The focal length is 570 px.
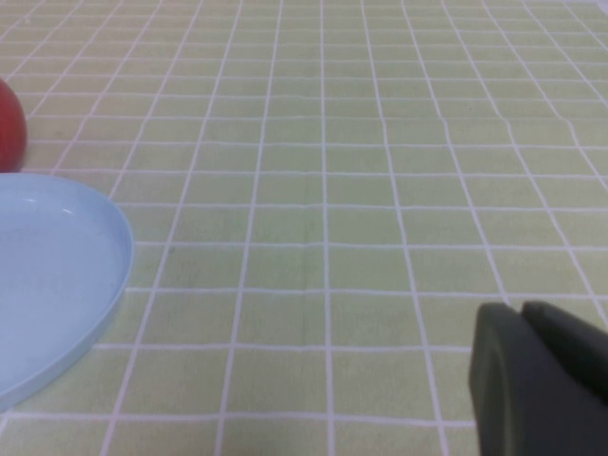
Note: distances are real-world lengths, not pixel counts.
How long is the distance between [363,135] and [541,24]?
0.972 ft

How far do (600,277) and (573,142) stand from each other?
0.146m

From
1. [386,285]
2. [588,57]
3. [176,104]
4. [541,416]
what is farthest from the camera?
[588,57]

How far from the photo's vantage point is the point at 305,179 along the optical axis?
1.312 feet

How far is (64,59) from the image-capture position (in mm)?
544

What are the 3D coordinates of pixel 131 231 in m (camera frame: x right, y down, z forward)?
(-0.098, -0.005, 0.331)

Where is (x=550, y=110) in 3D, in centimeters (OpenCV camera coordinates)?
(20.1, -10.5, 47.0)

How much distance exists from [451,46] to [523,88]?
3.91 inches

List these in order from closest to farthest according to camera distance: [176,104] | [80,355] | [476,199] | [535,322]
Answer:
[535,322] < [80,355] < [476,199] < [176,104]

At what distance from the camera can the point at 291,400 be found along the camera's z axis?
26.8 centimetres

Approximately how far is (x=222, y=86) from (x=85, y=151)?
0.136 metres

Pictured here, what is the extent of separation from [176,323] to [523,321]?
22.6 centimetres

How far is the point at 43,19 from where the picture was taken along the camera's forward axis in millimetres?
619

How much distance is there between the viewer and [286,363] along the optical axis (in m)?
0.283

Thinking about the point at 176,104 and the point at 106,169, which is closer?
the point at 106,169

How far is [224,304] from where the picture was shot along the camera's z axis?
312 millimetres

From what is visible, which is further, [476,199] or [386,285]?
[476,199]

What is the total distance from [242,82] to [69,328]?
0.291 metres

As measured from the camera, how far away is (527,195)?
15.18 inches

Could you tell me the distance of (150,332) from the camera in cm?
29.8

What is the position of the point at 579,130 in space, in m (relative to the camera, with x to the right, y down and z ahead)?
(0.212, -0.084, 0.446)

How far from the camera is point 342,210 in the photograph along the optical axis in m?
0.373

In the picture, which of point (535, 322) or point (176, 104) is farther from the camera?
point (176, 104)
